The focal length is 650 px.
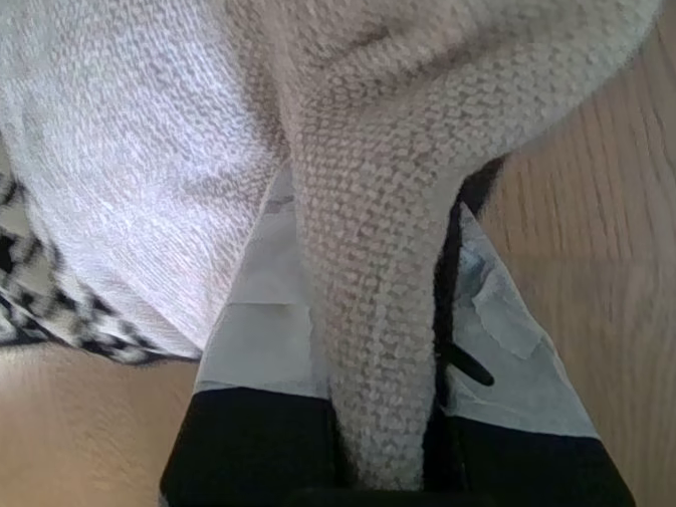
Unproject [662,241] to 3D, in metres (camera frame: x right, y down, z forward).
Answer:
(0.180, -0.007, 0.369)

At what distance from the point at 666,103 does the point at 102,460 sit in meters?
0.71

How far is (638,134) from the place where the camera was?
348mm

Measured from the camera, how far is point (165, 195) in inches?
5.41

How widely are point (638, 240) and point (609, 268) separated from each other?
0.03m

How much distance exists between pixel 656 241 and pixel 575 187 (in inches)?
2.06

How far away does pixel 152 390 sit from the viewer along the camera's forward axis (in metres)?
0.66

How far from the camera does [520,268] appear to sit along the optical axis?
41.9 centimetres

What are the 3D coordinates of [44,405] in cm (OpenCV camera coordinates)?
(-36.0, 18.6, 78.3)

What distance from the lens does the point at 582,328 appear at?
0.42 m

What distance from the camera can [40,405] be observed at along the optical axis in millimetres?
789

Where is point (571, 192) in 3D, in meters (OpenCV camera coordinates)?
(0.135, -0.036, 0.382)

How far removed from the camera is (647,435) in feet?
1.42

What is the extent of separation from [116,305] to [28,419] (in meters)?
0.76

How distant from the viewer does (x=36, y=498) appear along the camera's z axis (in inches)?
37.11

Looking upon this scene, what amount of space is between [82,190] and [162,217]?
2.6cm

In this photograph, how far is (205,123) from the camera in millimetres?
120
